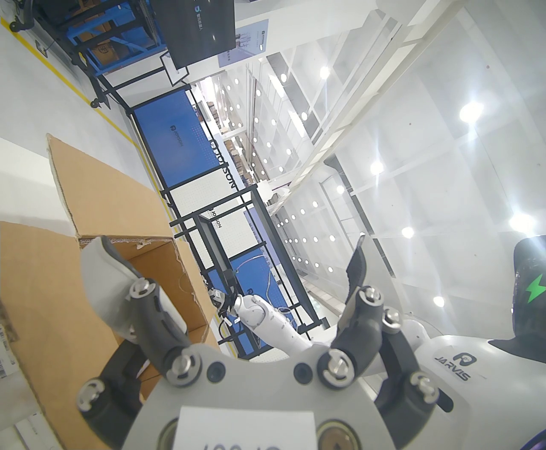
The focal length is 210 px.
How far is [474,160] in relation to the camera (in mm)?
3235

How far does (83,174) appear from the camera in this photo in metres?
0.24

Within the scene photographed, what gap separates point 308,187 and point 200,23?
530.4cm

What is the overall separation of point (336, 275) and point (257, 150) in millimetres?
4671

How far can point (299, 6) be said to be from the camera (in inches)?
102.72

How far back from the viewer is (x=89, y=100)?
2.08 m

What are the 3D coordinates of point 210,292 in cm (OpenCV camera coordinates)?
(-17.5, 22.2, 70.4)

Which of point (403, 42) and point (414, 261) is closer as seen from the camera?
point (403, 42)

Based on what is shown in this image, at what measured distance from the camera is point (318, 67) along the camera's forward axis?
4.43 metres

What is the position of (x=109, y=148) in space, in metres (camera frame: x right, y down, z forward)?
(-1.644, -0.871, 2.145)

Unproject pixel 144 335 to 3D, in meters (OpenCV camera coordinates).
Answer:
(-0.041, 0.038, 0.070)

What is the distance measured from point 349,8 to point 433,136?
102.72 inches

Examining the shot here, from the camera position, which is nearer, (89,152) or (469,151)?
(89,152)

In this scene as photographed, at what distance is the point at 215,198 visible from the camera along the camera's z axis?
3279 mm

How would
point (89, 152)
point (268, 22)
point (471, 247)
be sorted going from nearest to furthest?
point (89, 152) → point (268, 22) → point (471, 247)

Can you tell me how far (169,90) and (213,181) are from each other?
1691mm

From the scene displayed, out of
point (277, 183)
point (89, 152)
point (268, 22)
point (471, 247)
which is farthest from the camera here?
point (277, 183)

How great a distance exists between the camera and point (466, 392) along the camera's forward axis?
0.28 meters

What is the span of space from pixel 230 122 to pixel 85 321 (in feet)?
20.99

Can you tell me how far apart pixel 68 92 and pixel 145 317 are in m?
2.73

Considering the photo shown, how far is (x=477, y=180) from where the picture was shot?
3.29m

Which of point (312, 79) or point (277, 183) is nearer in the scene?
point (312, 79)

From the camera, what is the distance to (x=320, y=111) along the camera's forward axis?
4.89 m
